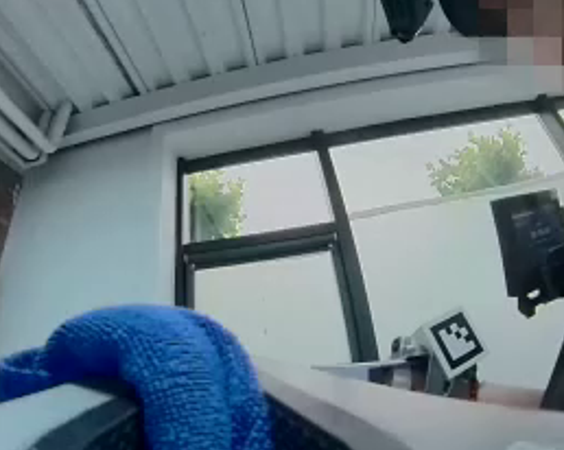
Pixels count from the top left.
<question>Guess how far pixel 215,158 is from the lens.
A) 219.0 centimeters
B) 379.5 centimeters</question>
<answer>A</answer>
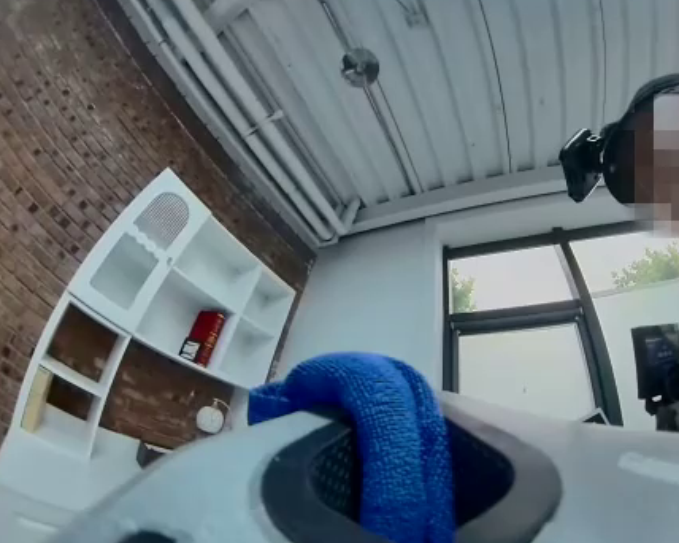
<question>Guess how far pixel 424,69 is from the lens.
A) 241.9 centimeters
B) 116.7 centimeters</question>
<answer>B</answer>
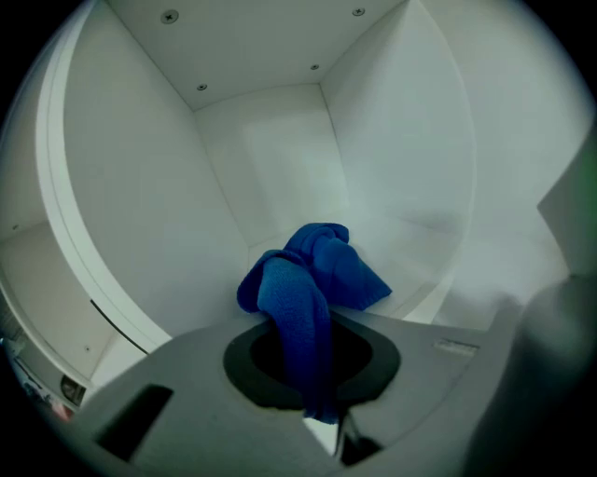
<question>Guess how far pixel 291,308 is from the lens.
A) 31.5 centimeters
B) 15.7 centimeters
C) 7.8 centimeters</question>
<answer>C</answer>
